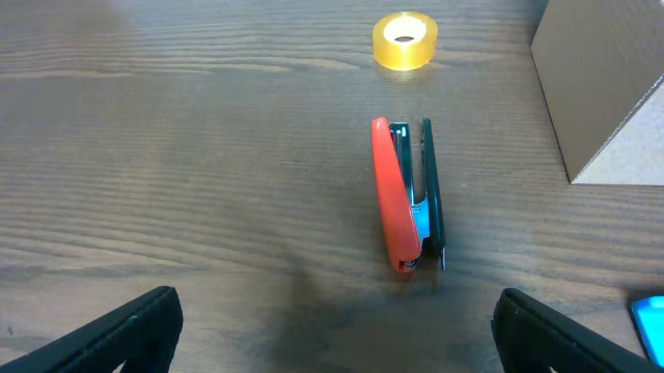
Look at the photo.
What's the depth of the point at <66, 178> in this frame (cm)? About 26.2 cm.
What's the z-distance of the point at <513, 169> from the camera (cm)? About 21.6 cm.
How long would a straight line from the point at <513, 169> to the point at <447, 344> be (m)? About 0.118 m.
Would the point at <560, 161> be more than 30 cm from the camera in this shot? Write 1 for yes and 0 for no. 0
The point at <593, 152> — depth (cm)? About 18.0 cm.
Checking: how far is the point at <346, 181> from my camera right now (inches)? About 8.9 in.
